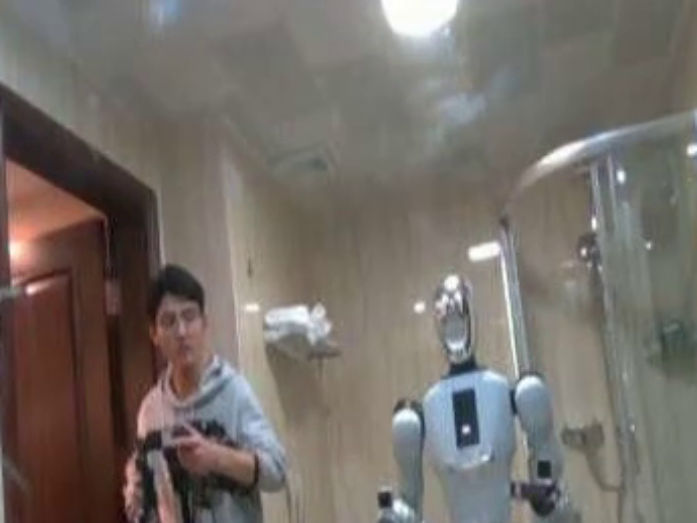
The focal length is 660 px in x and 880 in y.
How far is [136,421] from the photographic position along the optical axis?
217.3 cm

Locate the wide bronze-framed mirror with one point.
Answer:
[283,126]

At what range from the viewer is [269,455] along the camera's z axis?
1885 millimetres

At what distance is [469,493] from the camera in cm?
156.1

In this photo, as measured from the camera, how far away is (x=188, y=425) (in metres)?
1.854

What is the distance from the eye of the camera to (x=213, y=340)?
2.245m
